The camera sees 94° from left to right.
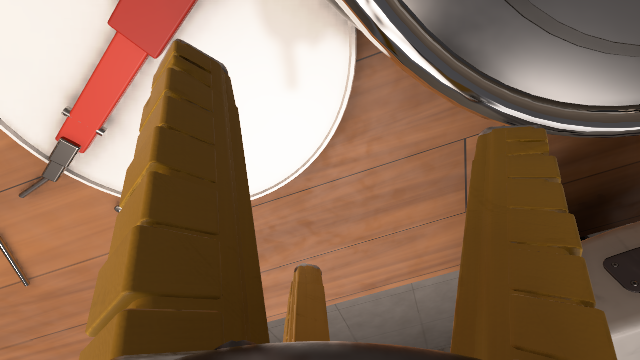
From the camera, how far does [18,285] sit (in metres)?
0.395

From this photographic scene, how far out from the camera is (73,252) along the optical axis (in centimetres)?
36.8

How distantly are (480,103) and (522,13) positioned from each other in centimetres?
3.3

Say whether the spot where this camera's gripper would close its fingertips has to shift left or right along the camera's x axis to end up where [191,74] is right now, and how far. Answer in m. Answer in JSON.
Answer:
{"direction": "left", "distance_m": 0.045}

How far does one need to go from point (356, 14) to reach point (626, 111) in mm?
137

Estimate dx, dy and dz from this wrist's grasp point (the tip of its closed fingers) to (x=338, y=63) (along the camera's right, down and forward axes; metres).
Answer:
(0.008, -0.095, 0.111)

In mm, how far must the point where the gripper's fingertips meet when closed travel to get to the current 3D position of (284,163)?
173

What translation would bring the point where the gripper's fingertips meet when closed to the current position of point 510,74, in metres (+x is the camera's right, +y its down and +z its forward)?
(0.072, -0.042, -0.012)

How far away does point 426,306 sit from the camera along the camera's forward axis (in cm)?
205.6

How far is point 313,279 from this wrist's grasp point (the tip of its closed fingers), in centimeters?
5.6

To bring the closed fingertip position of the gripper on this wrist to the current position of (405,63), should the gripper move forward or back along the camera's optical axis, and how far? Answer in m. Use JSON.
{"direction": "back", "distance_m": 0.026}

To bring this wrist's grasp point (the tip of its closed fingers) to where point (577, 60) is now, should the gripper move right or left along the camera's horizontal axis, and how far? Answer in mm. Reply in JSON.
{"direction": "right", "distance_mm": 99}

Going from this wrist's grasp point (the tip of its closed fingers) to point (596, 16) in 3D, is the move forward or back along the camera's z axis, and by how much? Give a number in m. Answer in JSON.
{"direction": "back", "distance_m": 0.022}

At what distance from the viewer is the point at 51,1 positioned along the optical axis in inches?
7.95

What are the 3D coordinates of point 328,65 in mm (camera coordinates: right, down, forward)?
(7, -95, 247)

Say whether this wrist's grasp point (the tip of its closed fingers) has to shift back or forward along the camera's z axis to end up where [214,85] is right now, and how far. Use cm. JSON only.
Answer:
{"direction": "back", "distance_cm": 4.3}

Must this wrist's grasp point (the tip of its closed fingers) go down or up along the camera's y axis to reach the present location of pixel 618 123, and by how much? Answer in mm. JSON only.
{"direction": "up", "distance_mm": 24}

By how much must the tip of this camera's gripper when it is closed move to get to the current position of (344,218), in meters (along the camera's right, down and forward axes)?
(0.024, 0.051, 0.244)

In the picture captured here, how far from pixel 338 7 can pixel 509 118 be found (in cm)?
13.8

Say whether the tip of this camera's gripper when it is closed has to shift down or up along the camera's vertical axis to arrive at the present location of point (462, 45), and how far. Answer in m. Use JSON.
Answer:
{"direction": "up", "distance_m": 0.050}
